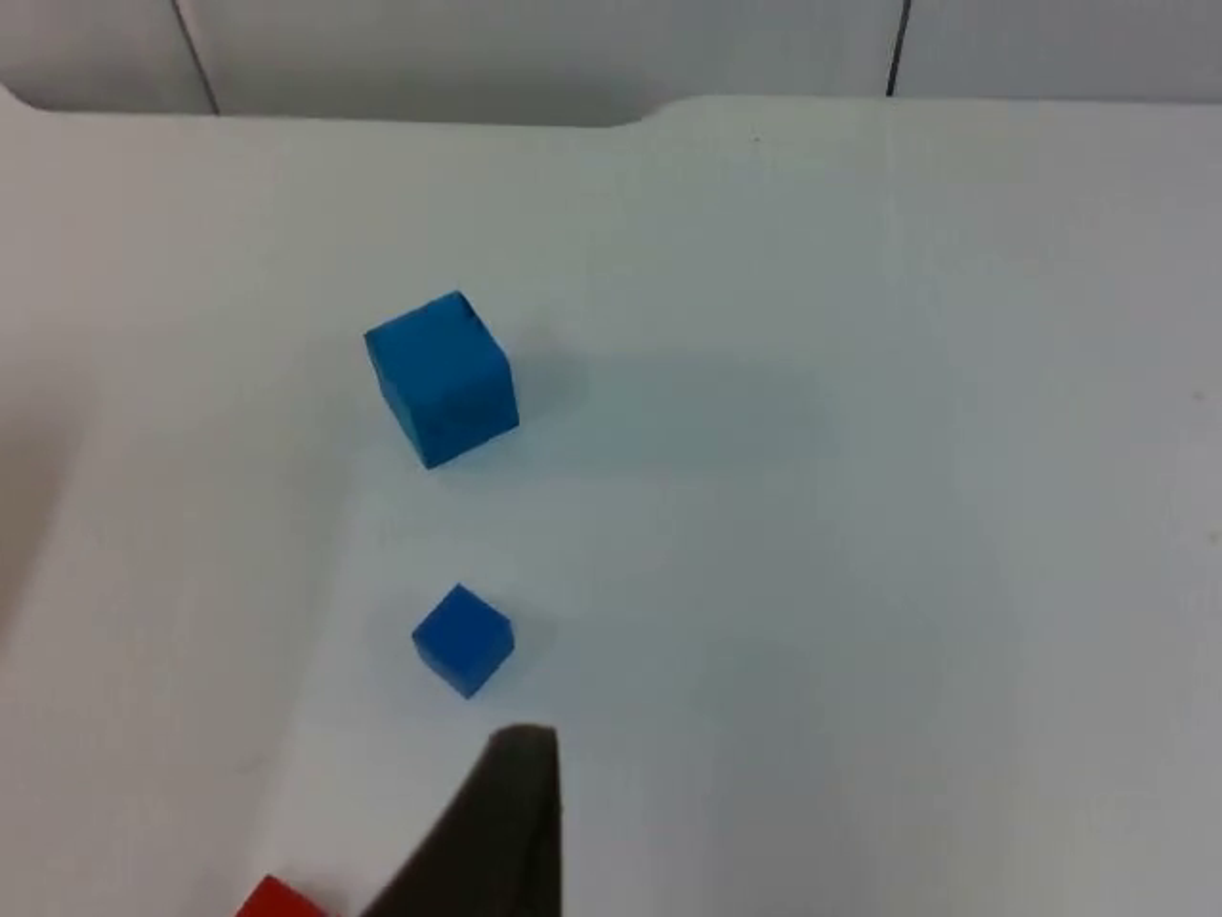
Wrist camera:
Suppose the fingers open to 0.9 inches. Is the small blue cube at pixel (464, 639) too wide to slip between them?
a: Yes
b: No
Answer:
a
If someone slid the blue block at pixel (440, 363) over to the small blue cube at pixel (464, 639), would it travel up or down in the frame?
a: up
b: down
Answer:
b
